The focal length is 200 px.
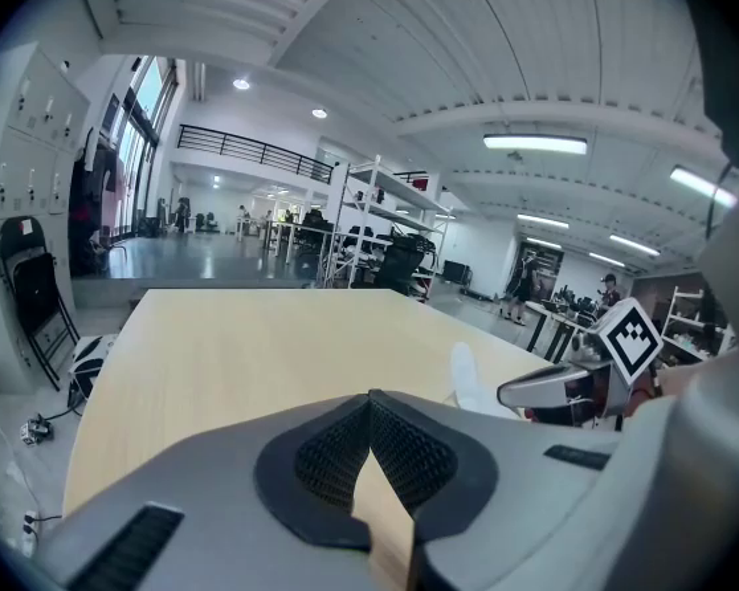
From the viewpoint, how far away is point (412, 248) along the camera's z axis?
2.329 metres

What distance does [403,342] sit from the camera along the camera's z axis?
0.509 metres

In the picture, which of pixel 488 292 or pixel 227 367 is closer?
pixel 227 367

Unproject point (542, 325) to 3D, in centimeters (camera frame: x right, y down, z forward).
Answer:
(219.6, 37.0, 207.9)

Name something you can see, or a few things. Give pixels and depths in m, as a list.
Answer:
- tissue (466,383): 0.197 m

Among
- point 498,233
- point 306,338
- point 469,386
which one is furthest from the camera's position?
point 498,233

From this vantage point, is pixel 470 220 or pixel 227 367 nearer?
pixel 227 367

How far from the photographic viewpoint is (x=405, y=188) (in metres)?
2.525

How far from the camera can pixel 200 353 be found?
271mm

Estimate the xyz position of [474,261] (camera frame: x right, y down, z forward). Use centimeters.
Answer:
(304.9, -98.6, 539.9)

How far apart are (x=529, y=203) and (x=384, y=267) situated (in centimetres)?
418.9

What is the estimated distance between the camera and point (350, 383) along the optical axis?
12.44 inches

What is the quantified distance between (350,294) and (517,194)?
15.723ft

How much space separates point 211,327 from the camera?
13.64 inches

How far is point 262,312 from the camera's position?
18.91 inches

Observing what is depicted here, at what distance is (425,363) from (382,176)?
2.440m

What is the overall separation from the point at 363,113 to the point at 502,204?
4.232 m

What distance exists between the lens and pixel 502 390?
0.636 feet
